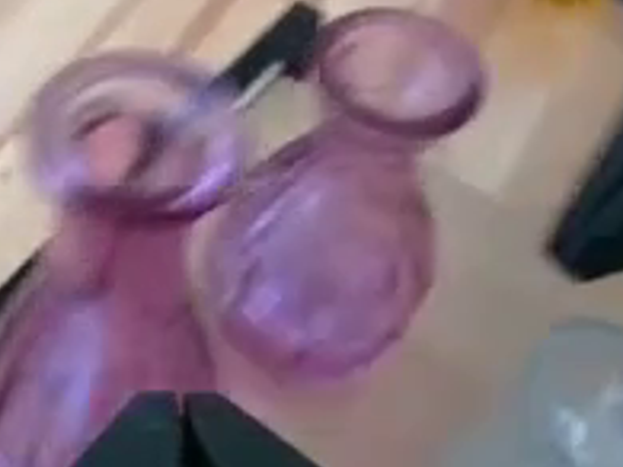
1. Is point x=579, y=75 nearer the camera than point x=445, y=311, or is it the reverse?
Point x=445, y=311 is closest.
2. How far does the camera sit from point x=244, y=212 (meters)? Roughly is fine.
About 0.26m.
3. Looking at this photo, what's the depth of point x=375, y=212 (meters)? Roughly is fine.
Its depth is about 0.24m.
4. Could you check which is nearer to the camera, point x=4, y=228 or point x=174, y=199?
Going with point x=174, y=199.
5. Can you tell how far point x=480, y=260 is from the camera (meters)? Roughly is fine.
Roughly 0.44m from the viewpoint.
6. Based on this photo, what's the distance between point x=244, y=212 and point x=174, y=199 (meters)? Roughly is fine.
roughly 0.10m
